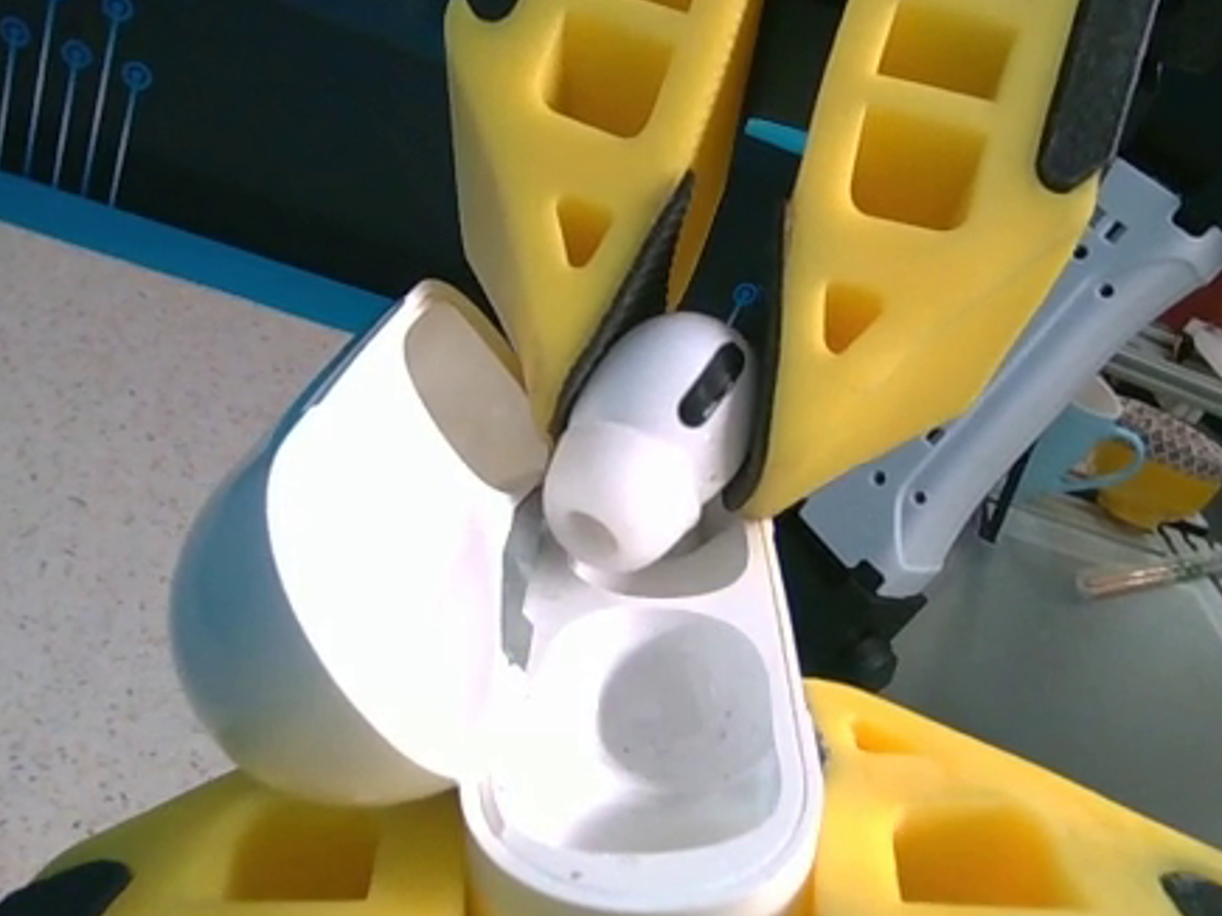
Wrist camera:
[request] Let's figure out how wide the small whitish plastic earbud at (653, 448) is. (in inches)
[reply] 0.5 inches
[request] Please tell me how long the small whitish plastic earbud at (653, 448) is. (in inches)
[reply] 0.9 inches
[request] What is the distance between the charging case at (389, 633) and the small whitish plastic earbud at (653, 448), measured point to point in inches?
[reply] 1.1 inches
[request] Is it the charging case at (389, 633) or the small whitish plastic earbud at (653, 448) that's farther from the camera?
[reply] The small whitish plastic earbud
